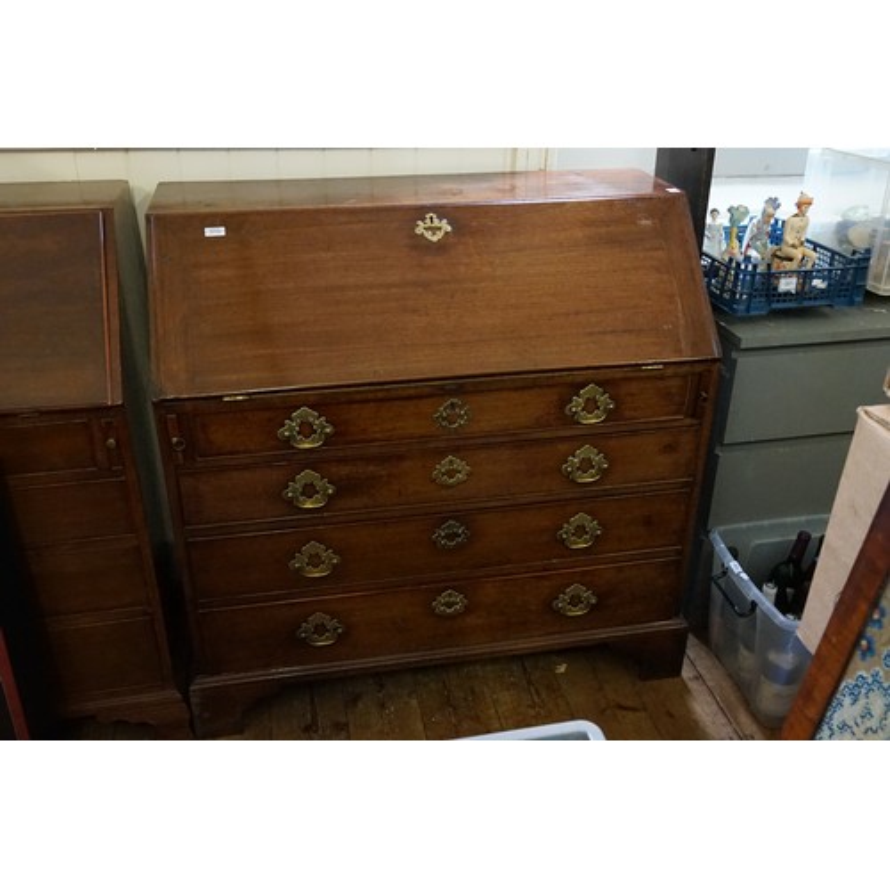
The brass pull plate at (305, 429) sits 7.8 ft from the camera.
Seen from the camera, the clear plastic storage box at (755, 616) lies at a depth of 8.7 ft.
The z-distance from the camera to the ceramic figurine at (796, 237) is 8.7 ft.
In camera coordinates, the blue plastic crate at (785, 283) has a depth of 8.7 ft.
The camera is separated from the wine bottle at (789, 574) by 9.0 ft.
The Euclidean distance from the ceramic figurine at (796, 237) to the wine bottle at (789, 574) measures 2.3 ft.
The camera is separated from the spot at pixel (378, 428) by 7.9 ft.
